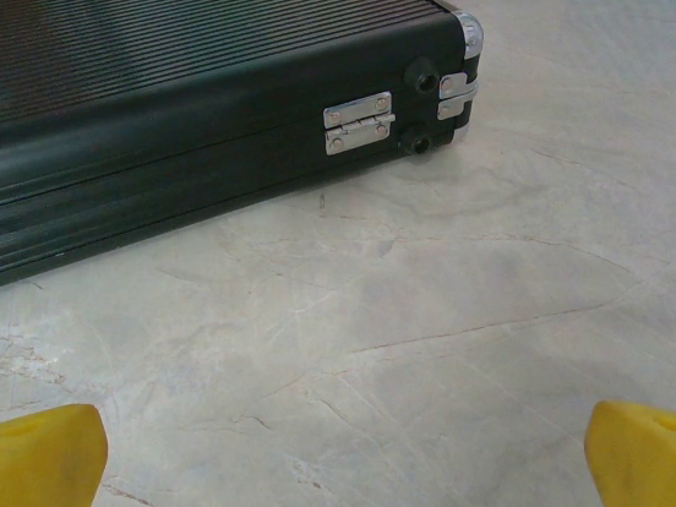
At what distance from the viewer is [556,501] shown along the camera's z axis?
14.2 centimetres

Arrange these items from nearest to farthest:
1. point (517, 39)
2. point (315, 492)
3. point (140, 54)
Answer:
point (315, 492), point (140, 54), point (517, 39)

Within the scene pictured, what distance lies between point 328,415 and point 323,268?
0.065m

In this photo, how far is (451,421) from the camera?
159mm

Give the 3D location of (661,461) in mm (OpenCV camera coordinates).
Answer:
(50, 32, 73)

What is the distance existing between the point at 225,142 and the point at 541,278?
142 millimetres

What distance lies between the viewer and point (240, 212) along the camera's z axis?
232 mm

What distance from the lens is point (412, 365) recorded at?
0.570 feet

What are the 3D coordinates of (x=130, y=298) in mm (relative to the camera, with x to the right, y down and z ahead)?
(-86, 19, 200)

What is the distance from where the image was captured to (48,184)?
179 millimetres

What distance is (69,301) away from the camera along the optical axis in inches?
7.88

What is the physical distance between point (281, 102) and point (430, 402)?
0.127m

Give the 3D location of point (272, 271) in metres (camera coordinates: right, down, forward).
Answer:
(-0.028, 0.008, 0.206)

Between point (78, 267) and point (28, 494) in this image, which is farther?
point (78, 267)

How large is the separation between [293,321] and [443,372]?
60 millimetres

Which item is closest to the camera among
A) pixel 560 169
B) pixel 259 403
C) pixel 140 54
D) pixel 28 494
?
pixel 28 494

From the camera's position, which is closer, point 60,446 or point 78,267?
point 60,446

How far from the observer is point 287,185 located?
8.93 inches

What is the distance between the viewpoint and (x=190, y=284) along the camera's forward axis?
204 millimetres

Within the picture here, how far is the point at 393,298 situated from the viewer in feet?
0.635

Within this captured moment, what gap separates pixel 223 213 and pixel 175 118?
0.189 feet

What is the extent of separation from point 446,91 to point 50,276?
192 mm

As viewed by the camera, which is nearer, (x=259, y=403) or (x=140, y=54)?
(x=259, y=403)
